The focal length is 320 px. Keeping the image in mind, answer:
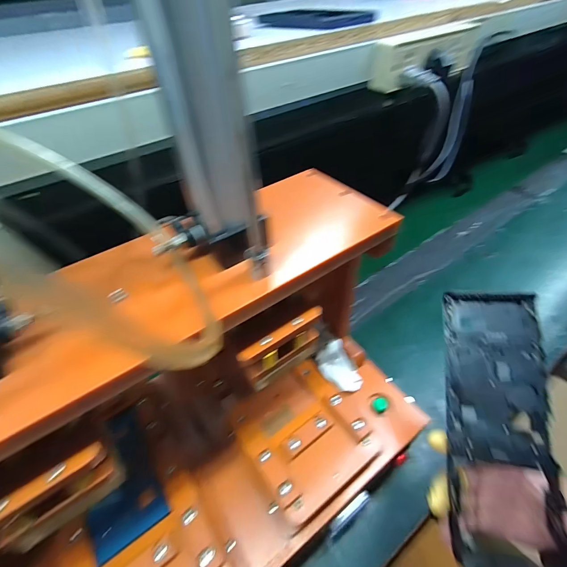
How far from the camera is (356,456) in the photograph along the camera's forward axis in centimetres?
32.4

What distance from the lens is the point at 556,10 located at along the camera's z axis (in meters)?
0.585

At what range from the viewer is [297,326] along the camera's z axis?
252 millimetres

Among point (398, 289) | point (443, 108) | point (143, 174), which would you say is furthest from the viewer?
point (398, 289)

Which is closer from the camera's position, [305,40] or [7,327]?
[7,327]

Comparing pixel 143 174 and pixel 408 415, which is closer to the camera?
pixel 143 174

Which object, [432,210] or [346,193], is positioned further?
[432,210]

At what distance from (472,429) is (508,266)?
0.670 metres

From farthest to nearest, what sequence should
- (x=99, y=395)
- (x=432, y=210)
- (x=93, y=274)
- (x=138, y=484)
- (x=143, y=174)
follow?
(x=432, y=210)
(x=138, y=484)
(x=143, y=174)
(x=93, y=274)
(x=99, y=395)

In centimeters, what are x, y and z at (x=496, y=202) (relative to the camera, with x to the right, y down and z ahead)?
(65.0, -24.6, 96.2)

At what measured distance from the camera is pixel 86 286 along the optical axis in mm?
220

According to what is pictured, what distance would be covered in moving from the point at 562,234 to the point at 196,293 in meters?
1.101

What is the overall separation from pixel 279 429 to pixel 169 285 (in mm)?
210

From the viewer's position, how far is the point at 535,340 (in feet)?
0.920

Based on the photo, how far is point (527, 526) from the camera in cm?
29.2

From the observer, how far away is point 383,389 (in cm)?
40.7

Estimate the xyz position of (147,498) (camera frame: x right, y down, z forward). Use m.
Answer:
(-0.134, 0.211, 0.310)

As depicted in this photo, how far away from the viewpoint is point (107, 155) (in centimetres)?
25.4

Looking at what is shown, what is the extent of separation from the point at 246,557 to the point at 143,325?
26.0cm

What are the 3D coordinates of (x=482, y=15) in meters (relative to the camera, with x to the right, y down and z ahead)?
(0.298, -0.401, 0.471)

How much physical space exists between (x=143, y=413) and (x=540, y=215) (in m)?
1.126

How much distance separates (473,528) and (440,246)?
0.617 m

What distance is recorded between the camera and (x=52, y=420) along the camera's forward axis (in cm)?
16.1
